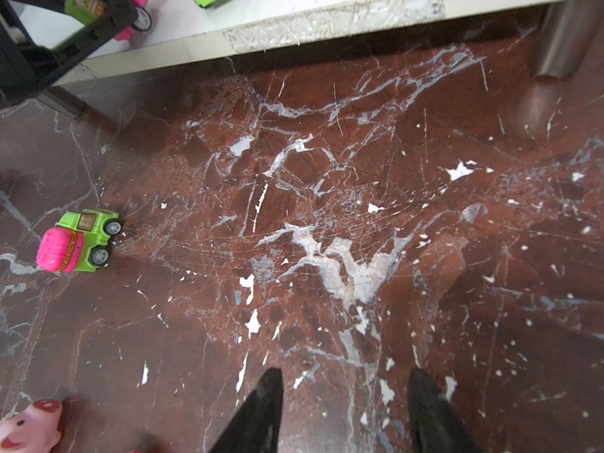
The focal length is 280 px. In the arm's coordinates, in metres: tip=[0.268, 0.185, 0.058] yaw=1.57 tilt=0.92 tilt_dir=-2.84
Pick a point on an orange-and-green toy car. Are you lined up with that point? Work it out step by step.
Orange-and-green toy car: at (73, 244)
Spot straight below the gripper: (374, 369)
Error right in the image ≈ -0.216 m
Error up in the image ≈ 0.076 m
Image right, in the arm's axes = (cos(yaw), sin(yaw)) = (cos(1.57), sin(1.57)) = (0.001, 1.000)
Image up, in the arm's axes = (-sin(yaw), cos(yaw)) = (-1.000, 0.001)
Move = error right × image right + error up × image up = -0.216 × (0.001, 1.000) + 0.076 × (-1.000, 0.001) = (-0.076, -0.216) m
New position = tip + move = (0.268, 0.185) + (-0.076, -0.216) = (0.192, -0.031) m
Length of the move = √((-0.076)² + (-0.216)²) = 0.229 m
Lined up (within 0.02 m)? 0.229 ≥ 0.02, so no
